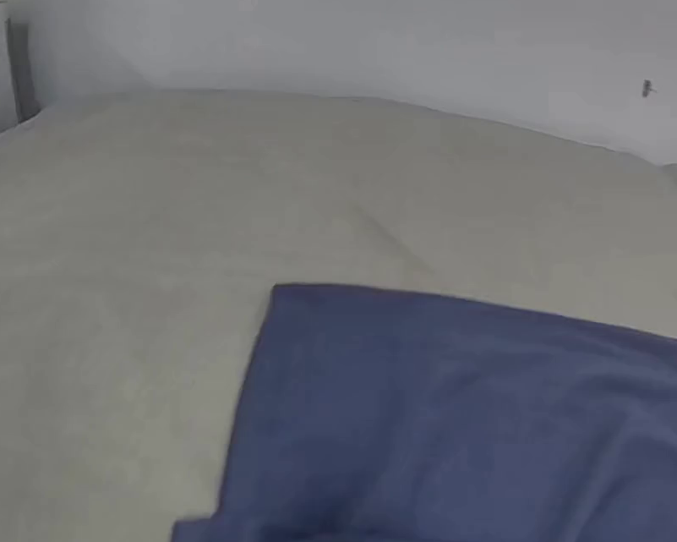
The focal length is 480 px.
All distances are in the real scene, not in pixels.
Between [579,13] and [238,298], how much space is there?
42.09 inches

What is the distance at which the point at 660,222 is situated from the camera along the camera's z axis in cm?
63.3

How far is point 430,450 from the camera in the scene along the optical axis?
26.4cm

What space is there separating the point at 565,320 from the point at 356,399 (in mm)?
204

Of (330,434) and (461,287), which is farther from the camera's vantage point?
(461,287)

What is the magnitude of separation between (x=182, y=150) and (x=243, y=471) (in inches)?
21.41

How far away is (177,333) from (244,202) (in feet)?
0.723

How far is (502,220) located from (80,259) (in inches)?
17.74

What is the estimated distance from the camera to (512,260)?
46.5cm

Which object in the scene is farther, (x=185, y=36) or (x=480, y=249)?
(x=185, y=36)

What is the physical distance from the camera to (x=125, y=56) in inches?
45.49

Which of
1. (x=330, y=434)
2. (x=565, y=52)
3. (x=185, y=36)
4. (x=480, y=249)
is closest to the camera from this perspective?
(x=330, y=434)

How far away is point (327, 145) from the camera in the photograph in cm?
71.4

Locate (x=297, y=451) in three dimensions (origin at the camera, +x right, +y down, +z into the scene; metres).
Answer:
(-0.024, 0.101, 0.260)

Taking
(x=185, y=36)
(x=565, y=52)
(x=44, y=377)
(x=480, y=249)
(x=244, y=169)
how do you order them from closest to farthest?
(x=44, y=377), (x=480, y=249), (x=244, y=169), (x=565, y=52), (x=185, y=36)

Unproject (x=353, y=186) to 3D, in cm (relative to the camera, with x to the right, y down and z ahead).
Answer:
(1.7, -10.2, 57.8)

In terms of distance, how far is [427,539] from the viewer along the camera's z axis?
0.216 metres

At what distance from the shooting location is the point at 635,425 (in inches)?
11.13

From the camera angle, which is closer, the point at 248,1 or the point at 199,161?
the point at 199,161

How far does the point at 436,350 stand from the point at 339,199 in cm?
25.7

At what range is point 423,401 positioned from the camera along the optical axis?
29.6cm

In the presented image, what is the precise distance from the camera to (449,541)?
215 millimetres

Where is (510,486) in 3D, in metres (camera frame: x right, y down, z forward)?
(0.100, 0.121, 0.245)
